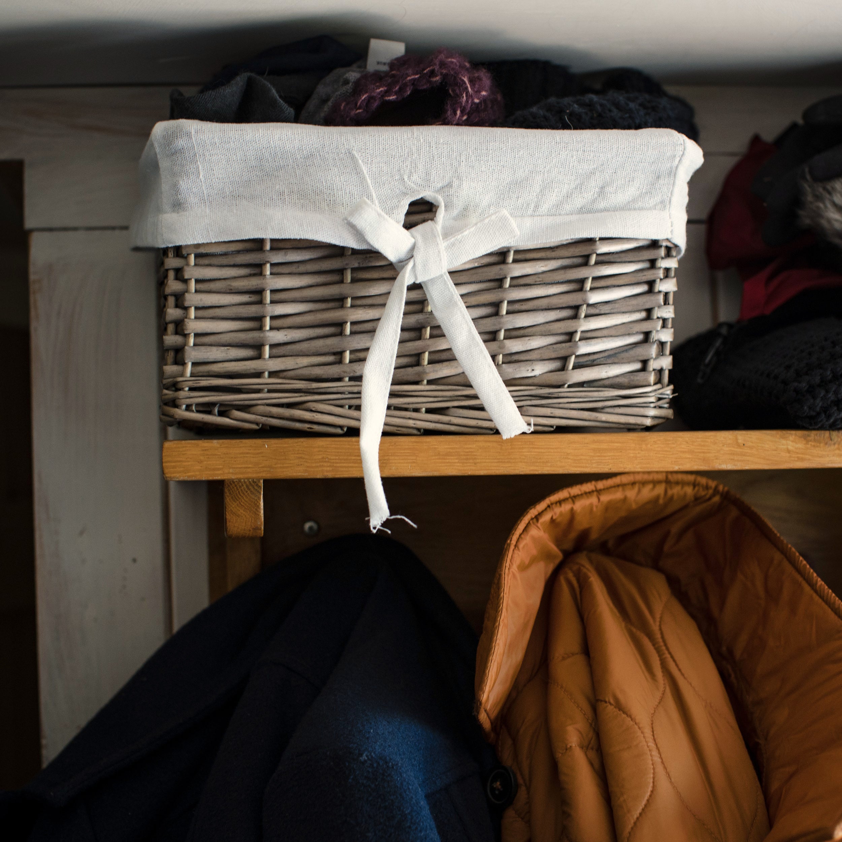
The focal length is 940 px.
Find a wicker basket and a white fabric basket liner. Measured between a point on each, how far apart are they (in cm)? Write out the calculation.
Wicker basket: pixel (338, 299), depth ~ 68.7 cm
White fabric basket liner: pixel (401, 174), depth ~ 65.8 cm
Gap across the image ~ 9.6 cm
Depth gap = 68.7 - 65.8 = 2.9 cm
Straight-line distance = sqrt(gap across the image**2 + depth gap**2) = sqrt(9.6**2 + 2.9**2) = 10.0 cm
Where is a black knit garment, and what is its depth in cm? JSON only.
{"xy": [609, 112], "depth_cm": 69.8}
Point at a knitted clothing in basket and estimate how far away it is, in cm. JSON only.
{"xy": [424, 77], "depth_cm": 67.6}
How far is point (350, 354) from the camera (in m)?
0.685
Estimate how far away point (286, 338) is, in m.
0.679
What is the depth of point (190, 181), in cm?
66.2
